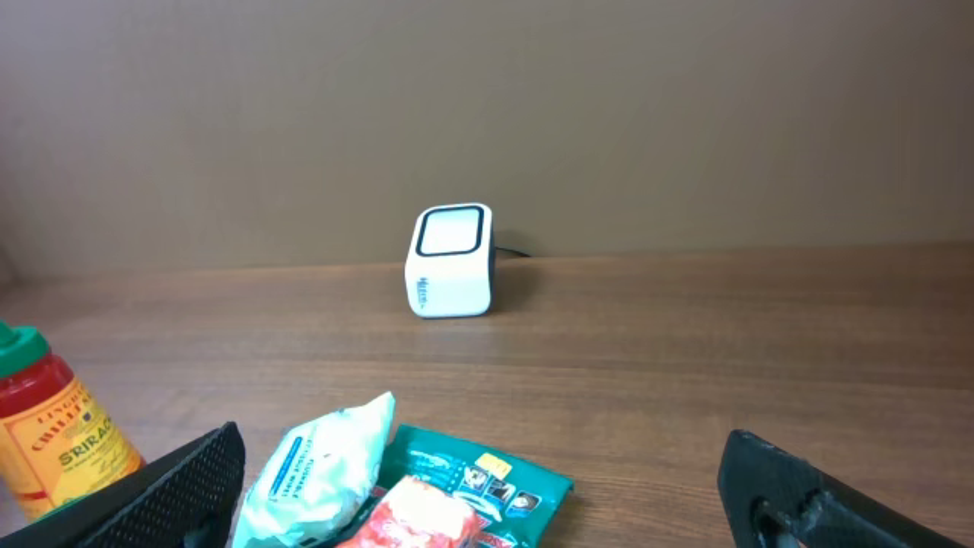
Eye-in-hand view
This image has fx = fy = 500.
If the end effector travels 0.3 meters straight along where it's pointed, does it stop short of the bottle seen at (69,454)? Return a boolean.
False
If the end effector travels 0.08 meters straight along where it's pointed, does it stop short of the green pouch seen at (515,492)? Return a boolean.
True
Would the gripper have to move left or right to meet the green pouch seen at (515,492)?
Looks like right.
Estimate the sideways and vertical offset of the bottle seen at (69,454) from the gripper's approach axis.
It's 0.228 meters to the left and 0.132 meters down in the gripper's frame.
